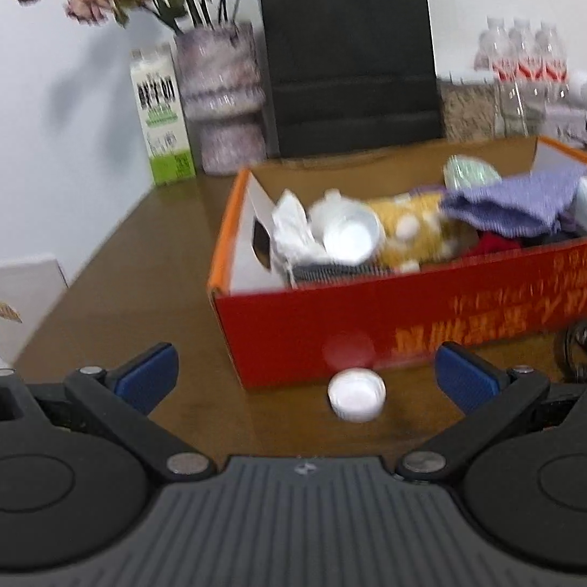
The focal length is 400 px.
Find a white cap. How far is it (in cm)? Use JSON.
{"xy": [357, 393], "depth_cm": 20.1}
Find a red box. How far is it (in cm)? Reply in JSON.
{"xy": [284, 336], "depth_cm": 20.1}
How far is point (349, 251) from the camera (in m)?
0.265
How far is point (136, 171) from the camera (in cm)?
74.6
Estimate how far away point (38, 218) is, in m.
0.785
